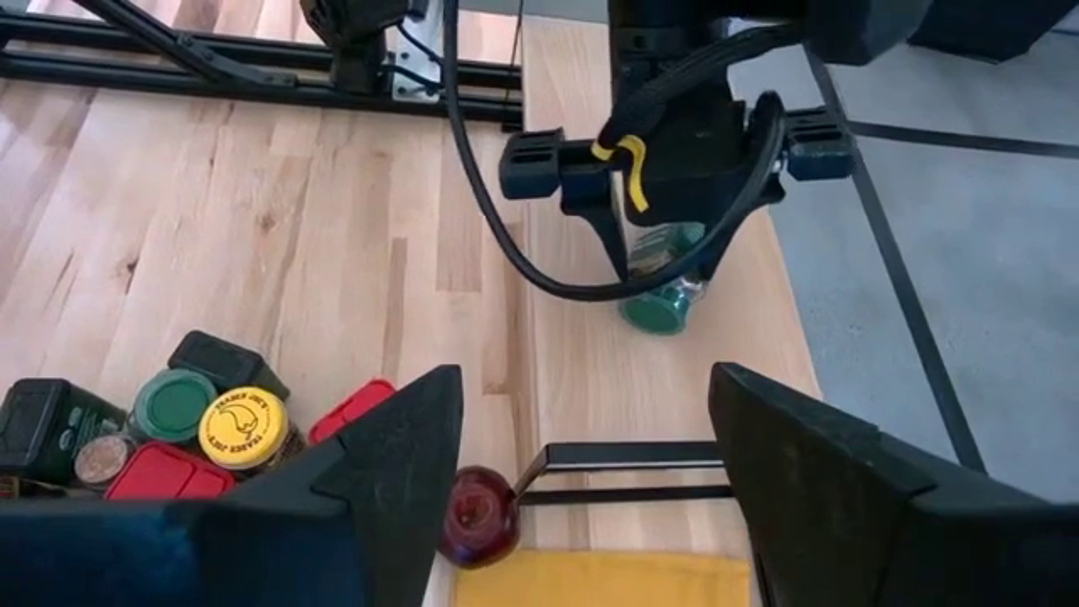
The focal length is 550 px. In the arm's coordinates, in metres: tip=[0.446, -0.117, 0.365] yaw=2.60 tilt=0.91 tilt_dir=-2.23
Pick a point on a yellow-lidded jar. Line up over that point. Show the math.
Yellow-lidded jar: at (248, 435)
Spot straight below the gripper: (483, 559)
Gap right in the picture ≈ -0.150 m
Gap up in the picture ≈ 0.060 m
Picture right, in the arm's axes = (cos(yaw), sin(yaw)) = (cos(2.60), sin(2.60)) = (-0.857, 0.516)
Picture up, in the arm's axes = (-sin(yaw), cos(yaw)) = (-0.516, -0.857)
Move = gap right × picture right + gap up × picture up = -0.150 × (-0.857, 0.516) + 0.060 × (-0.516, -0.857) = (0.098, -0.129) m
Goal = tip + move = (0.446, -0.117) + (0.098, -0.129) = (0.544, -0.246) m
Distance to move = √(0.098² + (-0.129)²) = 0.162 m
Lined up before moving (within 0.02 m)? 0.162 ≥ 0.02, so no
